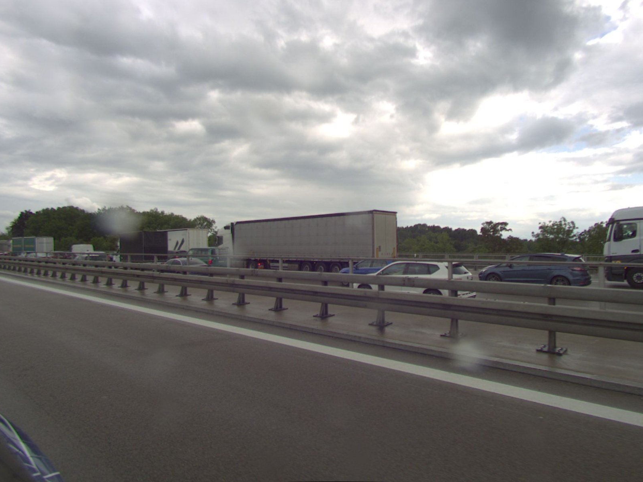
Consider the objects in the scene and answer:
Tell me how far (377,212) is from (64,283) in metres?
15.2

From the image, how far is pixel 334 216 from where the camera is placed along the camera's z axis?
24.8 metres

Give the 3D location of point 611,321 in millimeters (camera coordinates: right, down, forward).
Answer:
(3260, 882, 4376)

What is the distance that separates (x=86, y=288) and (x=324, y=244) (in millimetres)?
13894

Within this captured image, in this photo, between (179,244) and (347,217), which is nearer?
(347,217)

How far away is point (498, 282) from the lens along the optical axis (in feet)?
17.8

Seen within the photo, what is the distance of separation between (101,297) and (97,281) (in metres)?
5.38

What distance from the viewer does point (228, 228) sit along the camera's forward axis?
32816 mm

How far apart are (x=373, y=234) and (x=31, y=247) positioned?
73392mm

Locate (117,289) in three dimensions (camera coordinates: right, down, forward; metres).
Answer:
(-6.71, 1.56, 13.50)

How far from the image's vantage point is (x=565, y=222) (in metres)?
65.6

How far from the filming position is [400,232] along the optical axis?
961 inches

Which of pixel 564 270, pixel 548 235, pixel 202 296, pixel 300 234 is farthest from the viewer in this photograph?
pixel 548 235

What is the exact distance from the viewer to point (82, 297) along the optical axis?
41.0 ft

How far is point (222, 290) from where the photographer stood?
9.39m

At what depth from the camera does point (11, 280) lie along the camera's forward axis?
65.9 ft

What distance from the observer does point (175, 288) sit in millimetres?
13075

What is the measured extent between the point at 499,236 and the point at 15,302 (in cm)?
4917

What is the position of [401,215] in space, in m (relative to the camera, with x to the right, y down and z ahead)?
(4.95, -1.52, 24.55)

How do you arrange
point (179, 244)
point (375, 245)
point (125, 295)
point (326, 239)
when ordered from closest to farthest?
point (125, 295), point (375, 245), point (326, 239), point (179, 244)

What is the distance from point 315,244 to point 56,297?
15489 millimetres

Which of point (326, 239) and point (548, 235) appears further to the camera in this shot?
point (548, 235)

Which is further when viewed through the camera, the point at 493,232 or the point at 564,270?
the point at 493,232
